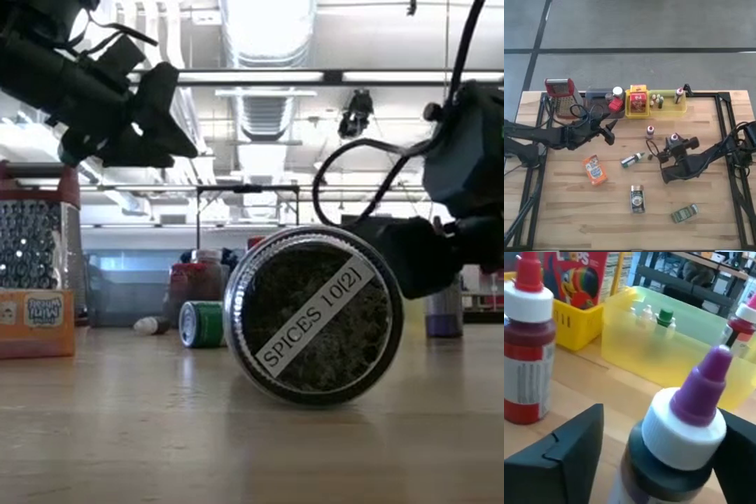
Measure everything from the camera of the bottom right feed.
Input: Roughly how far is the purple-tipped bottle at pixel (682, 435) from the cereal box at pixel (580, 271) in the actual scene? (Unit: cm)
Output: I'd say 24 cm.
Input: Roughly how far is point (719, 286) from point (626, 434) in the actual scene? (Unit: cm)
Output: I'd say 358 cm.
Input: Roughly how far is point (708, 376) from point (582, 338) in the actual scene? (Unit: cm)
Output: I'd say 21 cm.
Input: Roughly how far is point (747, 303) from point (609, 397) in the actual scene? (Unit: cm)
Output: I'd say 20 cm.
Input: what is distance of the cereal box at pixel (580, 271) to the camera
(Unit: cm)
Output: Looks like 25 cm.
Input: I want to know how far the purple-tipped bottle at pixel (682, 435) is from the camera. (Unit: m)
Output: Looks like 0.07 m.
